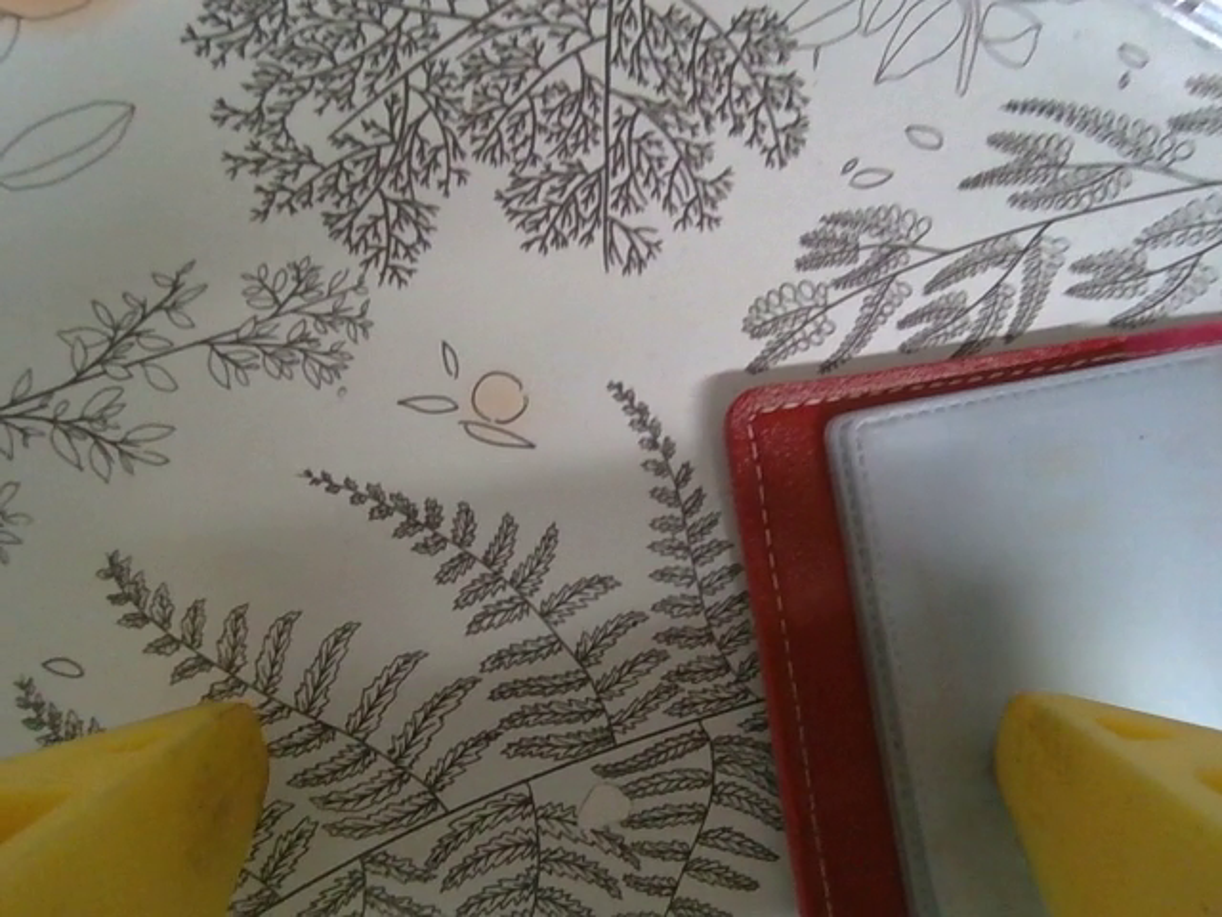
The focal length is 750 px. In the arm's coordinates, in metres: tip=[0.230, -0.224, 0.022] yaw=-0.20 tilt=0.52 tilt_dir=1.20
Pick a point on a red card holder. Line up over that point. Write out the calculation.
Red card holder: pixel (833, 788)
Where the gripper would land: (625, 712)
Error right in the picture ≈ 0.027 m
Error up in the picture ≈ -0.010 m
Picture right, in the arm's axes = (cos(yaw), sin(yaw)) = (cos(-0.20), sin(-0.20)) = (0.980, -0.199)
Picture up, in the arm's axes = (-sin(yaw), cos(yaw)) = (0.199, 0.980)
Move = error right · picture right + error up · picture up = 0.027 · (0.980, -0.199) + (-0.010) · (0.199, 0.980) = (0.024, -0.015) m
Target = tip + move = (0.230, -0.224) + (0.024, -0.015) = (0.254, -0.239) m
Distance to move = √(0.024² + (-0.015)²) = 0.028 m
Lined up to begin with (within 0.02 m)? 0.028 ≥ 0.02, so no
